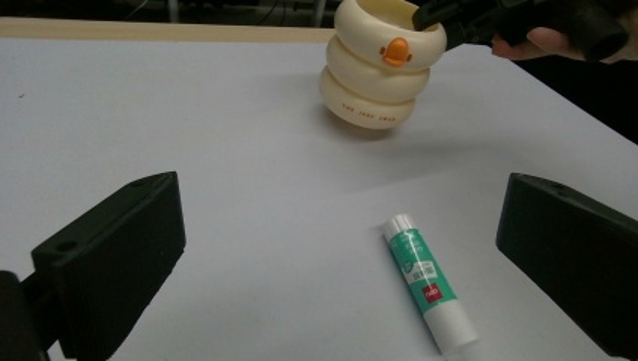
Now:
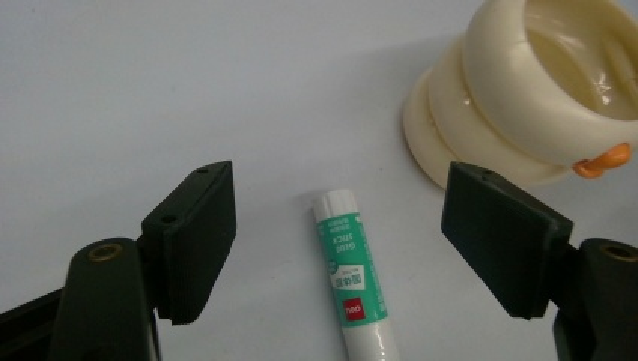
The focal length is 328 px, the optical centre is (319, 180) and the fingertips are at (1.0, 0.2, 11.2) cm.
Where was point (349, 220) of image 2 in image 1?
[414, 232]
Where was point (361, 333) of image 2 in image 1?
[442, 309]
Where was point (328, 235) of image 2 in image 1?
[401, 244]
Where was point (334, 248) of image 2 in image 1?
[408, 252]
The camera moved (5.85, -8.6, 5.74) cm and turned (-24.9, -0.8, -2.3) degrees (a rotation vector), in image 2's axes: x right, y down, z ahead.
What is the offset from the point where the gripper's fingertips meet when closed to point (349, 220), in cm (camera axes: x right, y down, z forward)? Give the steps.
Match in image 1: (414, 232)
Lens distortion: small
Corrected for the turn = (414, 232) rotated by (24.9, 0.8, 2.3) degrees = (422, 91)
Shift in y = 91 - 220 = -129 px
Pixels from centre = 91 - 180 = -89 px
Depth = (focal length · move down - pixels from centre · move ahead) / shift = (328 · (-8.6) - (-89) · 5.74) / (-129) = (-2820.8 - (-510.86)) / (-129) = -2309.94 / (-129) = 17.9 cm
Right of the camera = (x - centre x) · depth / focal length = (349 - 319) · 17.9 / 328 = 1.6 cm
Down from the camera = (y - centre y) · depth / focal length = (220 - 180) · 17.9 / 328 = 2.2 cm
From the fingertips = (right, down, depth) - fingertips = (1.6, 2.2, 17.9) - (1.0, 0.2, 11.2) = (0.6, 2.0, 6.7) cm
Is that point where the fingertips would close? no
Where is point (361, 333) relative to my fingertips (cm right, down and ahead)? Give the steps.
Match in image 1: (442, 309)
Lens distortion: small
Corrected for the turn = (442, 309) rotated by (24.9, 0.8, 2.3) degrees = (436, 165)
Shift in y = 165 - 333 = -168 px
Pixels from centre = 165 - 180 = -15 px
Depth = (focal length · move down - pixels from centre · move ahead) / shift = (328 · (-8.6) - (-15) · 5.74) / (-168) = (-2820.8 - (-86.1)) / (-168) = -2734.7 / (-168) = 16.3 cm
Right of the camera = (x - centre x) · depth / focal length = (361 - 319) · 16.3 / 328 = 2.1 cm
Down from the camera = (y - centre y) · depth / focal length = (333 - 180) · 16.3 / 328 = 7.6 cm
From the fingertips = (right, down, depth) - fingertips = (2.1, 7.6, 16.3) - (1.0, 0.2, 11.2) = (1.1, 7.4, 5.1) cm
Is that point where the fingertips would close? no
